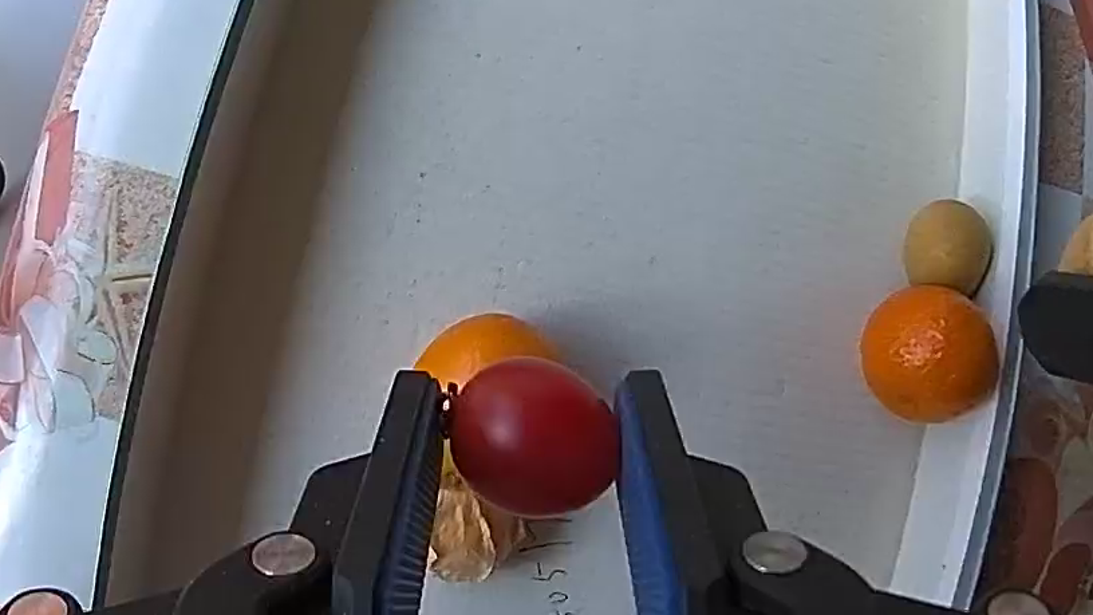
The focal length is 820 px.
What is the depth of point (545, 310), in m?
0.21
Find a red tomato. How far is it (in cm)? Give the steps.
Location: (532, 436)
Edge pixels: (534, 358), (534, 516)
Apparent size = 516 − 358 = 158 px
True size ≈ 2.2 cm
Depth = focal length × true size / apparent size = 820 × 2.2 / 158 = 11.4 cm
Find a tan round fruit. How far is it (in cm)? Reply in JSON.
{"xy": [949, 241], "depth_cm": 20.0}
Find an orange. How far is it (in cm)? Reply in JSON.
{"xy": [927, 351], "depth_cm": 18.2}
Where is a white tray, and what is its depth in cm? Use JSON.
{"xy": [628, 6], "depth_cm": 22.5}
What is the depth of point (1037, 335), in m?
0.12
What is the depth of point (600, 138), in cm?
21.6
